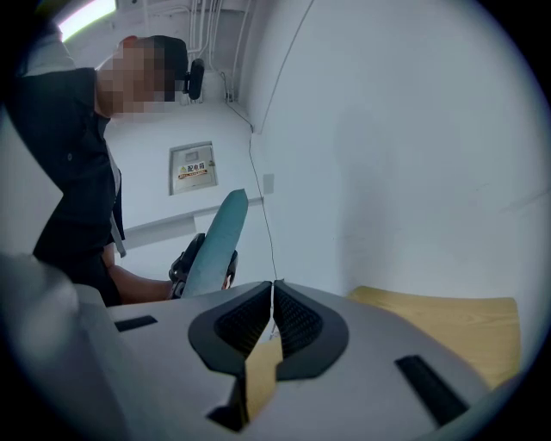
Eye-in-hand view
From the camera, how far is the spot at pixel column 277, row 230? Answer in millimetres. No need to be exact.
1199
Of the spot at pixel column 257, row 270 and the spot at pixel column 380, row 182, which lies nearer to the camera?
spot at pixel column 380, row 182
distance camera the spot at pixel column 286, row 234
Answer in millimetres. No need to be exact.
1073
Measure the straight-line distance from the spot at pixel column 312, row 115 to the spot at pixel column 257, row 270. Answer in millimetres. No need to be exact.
1160
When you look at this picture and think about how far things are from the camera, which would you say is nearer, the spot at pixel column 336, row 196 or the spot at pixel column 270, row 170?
spot at pixel column 336, row 196
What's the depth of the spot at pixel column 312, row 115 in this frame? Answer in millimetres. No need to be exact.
547
